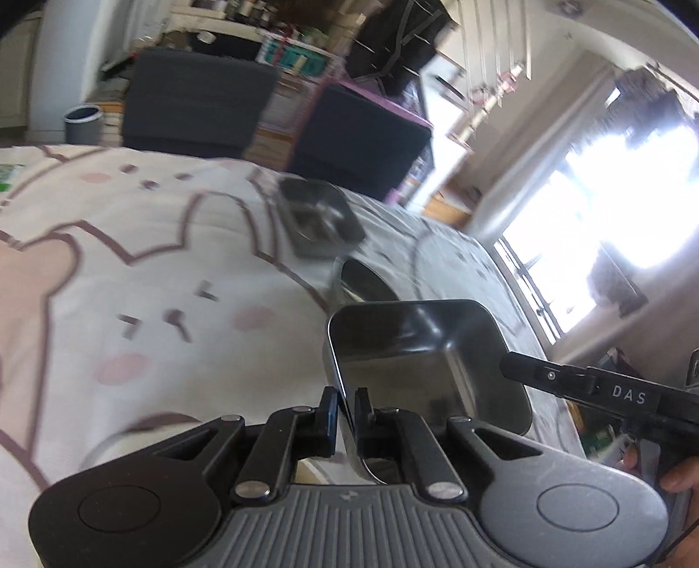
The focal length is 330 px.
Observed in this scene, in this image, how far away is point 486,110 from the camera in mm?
1811

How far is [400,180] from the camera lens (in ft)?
3.353

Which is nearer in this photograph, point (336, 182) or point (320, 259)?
point (320, 259)

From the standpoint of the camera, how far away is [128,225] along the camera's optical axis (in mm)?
303

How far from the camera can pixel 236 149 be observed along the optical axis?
78.4 cm

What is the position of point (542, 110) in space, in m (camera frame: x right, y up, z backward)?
(1.753, 1.894, -2.108)

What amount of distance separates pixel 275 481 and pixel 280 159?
2.144 metres

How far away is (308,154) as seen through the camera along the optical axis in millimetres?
922

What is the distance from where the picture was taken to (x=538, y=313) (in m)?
2.368

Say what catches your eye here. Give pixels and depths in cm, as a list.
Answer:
- tablecloth [131, 261]: 28.3 cm

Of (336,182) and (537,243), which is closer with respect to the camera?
(336,182)

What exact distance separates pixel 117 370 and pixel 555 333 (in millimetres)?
2672

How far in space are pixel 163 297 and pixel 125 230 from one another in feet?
0.358

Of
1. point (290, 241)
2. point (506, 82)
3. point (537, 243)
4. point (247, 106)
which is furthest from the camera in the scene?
point (537, 243)

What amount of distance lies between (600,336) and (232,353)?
7.372 ft

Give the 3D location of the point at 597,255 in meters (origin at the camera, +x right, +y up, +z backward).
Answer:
(1.352, 0.351, -1.374)

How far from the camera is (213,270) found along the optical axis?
0.330m

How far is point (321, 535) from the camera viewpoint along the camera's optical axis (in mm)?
48
